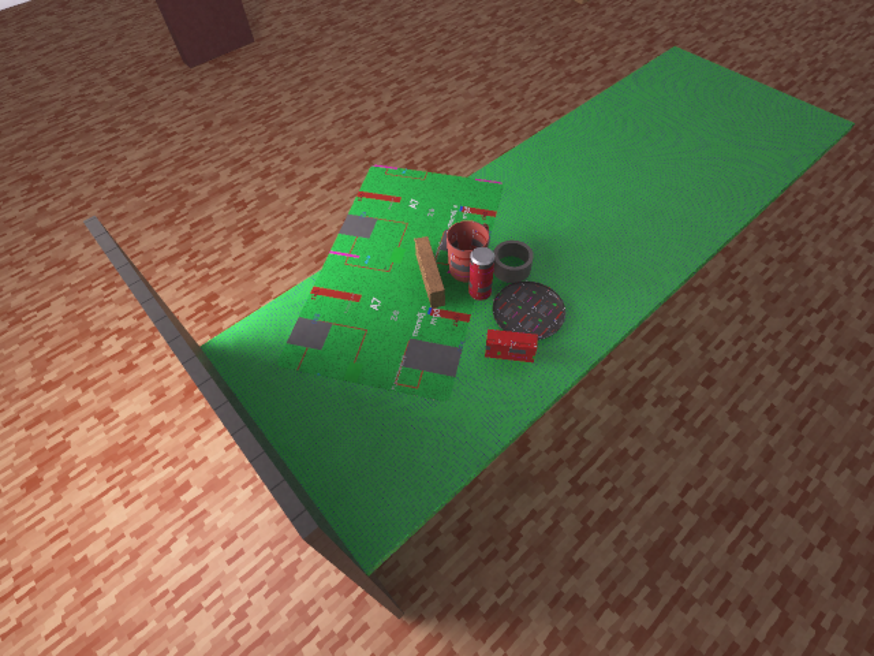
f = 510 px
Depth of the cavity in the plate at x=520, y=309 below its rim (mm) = 11
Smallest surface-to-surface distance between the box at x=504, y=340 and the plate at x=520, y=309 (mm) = 12
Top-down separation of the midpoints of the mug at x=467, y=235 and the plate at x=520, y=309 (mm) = 194
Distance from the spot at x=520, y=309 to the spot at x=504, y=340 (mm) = 143
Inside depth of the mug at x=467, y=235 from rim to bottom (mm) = 109
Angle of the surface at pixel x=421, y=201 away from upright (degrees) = 90
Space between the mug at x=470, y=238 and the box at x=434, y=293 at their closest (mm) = 33
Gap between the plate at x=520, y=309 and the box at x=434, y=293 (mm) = 110
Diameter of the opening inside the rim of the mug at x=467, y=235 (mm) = 93
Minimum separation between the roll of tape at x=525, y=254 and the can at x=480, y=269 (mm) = 36
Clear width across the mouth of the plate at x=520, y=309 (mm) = 163
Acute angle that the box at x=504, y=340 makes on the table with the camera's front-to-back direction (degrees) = 79
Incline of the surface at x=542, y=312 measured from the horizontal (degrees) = 0
